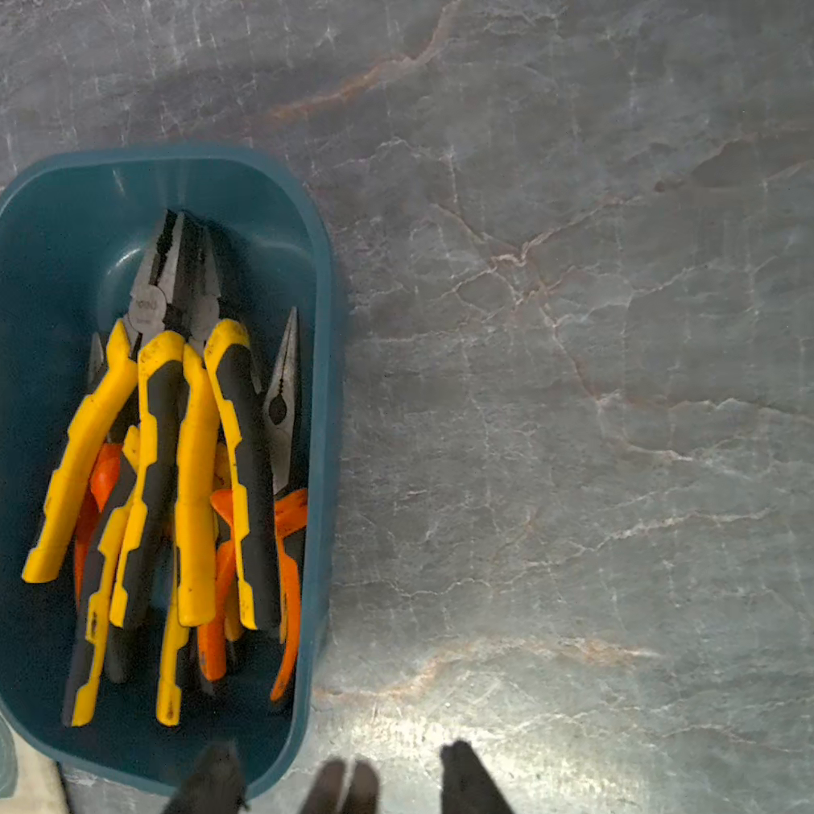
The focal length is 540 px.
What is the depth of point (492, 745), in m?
0.253
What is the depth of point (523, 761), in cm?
24.9
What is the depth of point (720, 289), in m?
0.213
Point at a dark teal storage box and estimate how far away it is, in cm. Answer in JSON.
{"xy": [74, 216], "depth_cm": 24.6}
